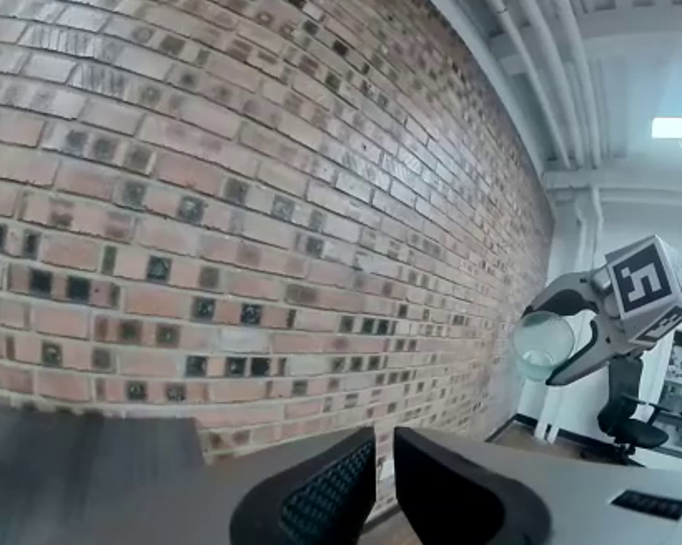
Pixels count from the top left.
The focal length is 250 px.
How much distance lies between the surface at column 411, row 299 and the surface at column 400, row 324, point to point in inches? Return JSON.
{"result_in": 3.8}
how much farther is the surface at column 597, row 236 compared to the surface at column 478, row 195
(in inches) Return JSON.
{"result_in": 22.7}
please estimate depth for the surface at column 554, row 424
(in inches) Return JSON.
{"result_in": 62.0}
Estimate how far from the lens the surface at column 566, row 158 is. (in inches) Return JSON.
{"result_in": 57.7}
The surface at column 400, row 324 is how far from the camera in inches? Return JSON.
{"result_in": 31.8}
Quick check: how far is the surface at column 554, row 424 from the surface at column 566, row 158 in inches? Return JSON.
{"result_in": 95.9}
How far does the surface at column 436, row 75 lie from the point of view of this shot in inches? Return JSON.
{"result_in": 31.8}
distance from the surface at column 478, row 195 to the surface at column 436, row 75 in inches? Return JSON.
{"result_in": 21.7}
